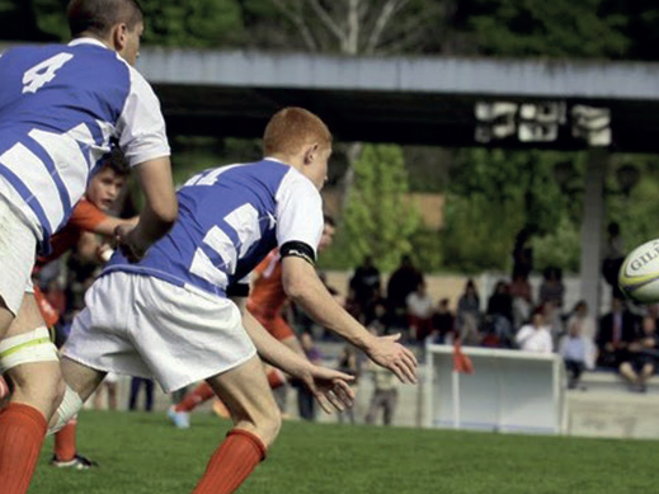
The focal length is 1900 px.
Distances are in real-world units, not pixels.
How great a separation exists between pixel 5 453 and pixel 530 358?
734 inches

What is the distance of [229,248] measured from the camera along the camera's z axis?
291 inches

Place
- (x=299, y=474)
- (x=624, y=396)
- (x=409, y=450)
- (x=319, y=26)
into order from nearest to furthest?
(x=299, y=474)
(x=409, y=450)
(x=624, y=396)
(x=319, y=26)

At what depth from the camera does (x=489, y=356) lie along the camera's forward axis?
81.4ft

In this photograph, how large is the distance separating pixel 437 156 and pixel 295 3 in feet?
25.2

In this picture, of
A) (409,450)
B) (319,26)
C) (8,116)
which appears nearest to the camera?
(8,116)

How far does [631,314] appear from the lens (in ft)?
98.8

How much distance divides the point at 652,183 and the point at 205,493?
55.5 meters

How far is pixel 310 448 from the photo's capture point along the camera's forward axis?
604 inches

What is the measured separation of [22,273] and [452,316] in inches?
1024

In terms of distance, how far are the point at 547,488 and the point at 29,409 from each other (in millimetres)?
5954

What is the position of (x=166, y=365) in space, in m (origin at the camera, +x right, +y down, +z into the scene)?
(-0.62, 0.45, 7.24)

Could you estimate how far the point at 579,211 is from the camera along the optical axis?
208 feet

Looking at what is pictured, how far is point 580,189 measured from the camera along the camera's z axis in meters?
63.7

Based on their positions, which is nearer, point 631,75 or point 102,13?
point 102,13

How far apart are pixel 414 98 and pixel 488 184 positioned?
104 feet

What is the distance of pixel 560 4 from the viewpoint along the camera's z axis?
210 ft

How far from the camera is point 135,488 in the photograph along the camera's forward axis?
36.7ft

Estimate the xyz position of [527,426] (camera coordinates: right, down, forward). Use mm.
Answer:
(2606, 2356, 25023)

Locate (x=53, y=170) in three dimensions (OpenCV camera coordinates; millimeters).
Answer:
(-945, -261, 6513)

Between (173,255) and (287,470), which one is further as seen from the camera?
(287,470)

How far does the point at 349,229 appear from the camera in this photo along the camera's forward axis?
57192mm

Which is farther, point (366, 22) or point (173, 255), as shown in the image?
point (366, 22)
